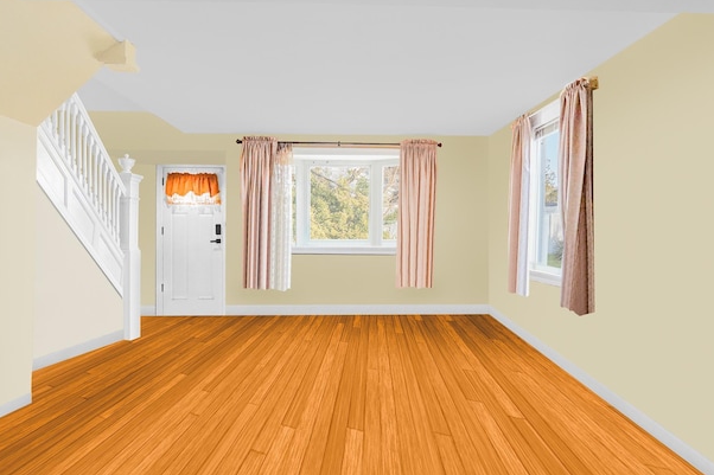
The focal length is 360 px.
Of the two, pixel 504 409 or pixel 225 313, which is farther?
pixel 225 313

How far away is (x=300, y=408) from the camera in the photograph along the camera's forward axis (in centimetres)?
222

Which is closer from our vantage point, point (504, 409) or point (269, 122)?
point (504, 409)

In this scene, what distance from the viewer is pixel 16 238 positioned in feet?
6.81

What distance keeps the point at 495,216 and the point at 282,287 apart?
283cm

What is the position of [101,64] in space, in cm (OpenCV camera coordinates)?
(-160, -108, 220)

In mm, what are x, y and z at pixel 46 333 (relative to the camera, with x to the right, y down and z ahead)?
(-2487, 770, 2820)

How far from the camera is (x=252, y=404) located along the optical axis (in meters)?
2.26

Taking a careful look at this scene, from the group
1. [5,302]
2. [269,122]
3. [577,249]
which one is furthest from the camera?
[269,122]

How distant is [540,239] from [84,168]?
14.0 feet

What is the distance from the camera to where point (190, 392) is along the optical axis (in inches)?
95.1

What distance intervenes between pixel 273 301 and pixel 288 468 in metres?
3.14

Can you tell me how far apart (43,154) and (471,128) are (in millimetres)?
4190

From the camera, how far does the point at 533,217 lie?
3.55m

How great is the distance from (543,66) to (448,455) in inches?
105

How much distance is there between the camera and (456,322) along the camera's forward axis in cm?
433

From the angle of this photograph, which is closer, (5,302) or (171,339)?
(5,302)

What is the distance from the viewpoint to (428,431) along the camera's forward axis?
1.96m

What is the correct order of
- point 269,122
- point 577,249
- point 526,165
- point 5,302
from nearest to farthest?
point 5,302 < point 577,249 < point 526,165 < point 269,122

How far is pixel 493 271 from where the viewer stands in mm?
4633

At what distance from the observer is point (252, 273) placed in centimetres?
443

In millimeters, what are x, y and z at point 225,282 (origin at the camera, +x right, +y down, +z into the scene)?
(-1726, 592, 4666)

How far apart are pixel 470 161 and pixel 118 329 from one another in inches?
177
